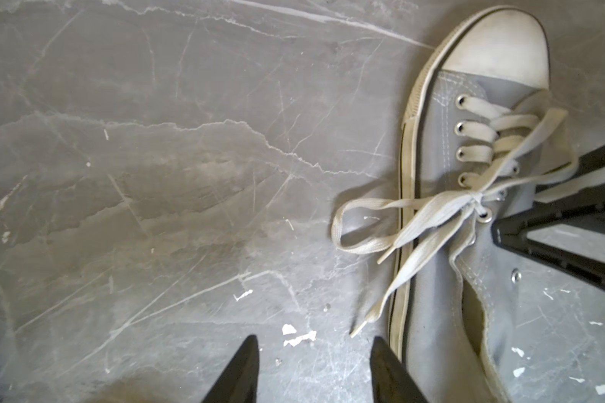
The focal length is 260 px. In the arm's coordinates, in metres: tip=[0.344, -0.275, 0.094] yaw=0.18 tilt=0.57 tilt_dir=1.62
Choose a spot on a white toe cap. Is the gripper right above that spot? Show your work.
White toe cap: at (501, 49)
Going straight down, the gripper lands at: (301, 293)
Gap right in the picture ≈ 0.146 m
Gap up in the picture ≈ 0.165 m
Picture right, in the arm's axes = (cos(yaw), sin(yaw)) = (cos(0.18), sin(0.18)) = (0.984, 0.179)
Picture up, in the arm's axes = (-sin(yaw), cos(yaw)) = (-0.179, 0.984)
Move = gap right × picture right + gap up × picture up = 0.146 × (0.984, 0.179) + 0.165 × (-0.179, 0.984) = (0.114, 0.188) m
New position = tip + move = (0.344, -0.275) + (0.114, 0.188) = (0.458, -0.087) m
Distance to move = √(0.114² + 0.188²) = 0.220 m
Lined up (within 0.02 m)? 0.220 ≥ 0.02, so no
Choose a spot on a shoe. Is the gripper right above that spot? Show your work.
Shoe: at (483, 124)
Going straight down, the gripper lands at: (301, 293)
Gap right in the picture ≈ 0.130 m
Gap up in the picture ≈ 0.112 m
Picture right, in the arm's axes = (cos(yaw), sin(yaw)) = (cos(0.18), sin(0.18)) = (0.984, 0.179)
Picture up, in the arm's axes = (-sin(yaw), cos(yaw)) = (-0.179, 0.984)
Move = gap right × picture right + gap up × picture up = 0.130 × (0.984, 0.179) + 0.112 × (-0.179, 0.984) = (0.108, 0.133) m
New position = tip + move = (0.344, -0.275) + (0.108, 0.133) = (0.452, -0.142) m
Distance to move = √(0.108² + 0.133²) = 0.171 m
Lined up (within 0.02 m)? 0.171 ≥ 0.02, so no
